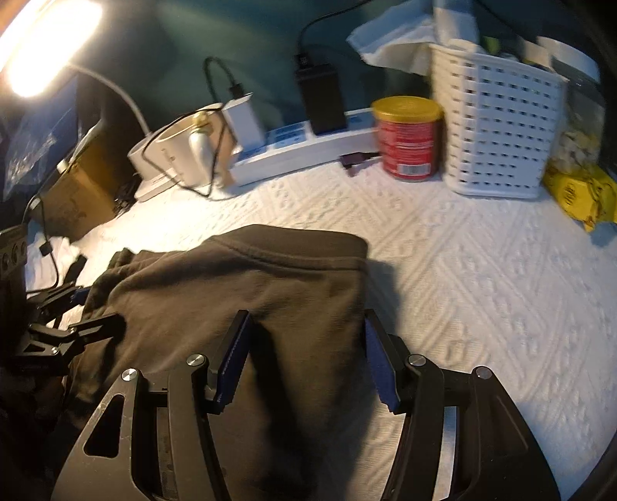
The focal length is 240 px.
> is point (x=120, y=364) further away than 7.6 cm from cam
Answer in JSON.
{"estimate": true}
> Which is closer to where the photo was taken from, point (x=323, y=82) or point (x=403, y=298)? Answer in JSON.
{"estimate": "point (x=403, y=298)"}
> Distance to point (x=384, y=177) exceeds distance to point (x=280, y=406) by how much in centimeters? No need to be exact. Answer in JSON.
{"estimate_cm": 10}
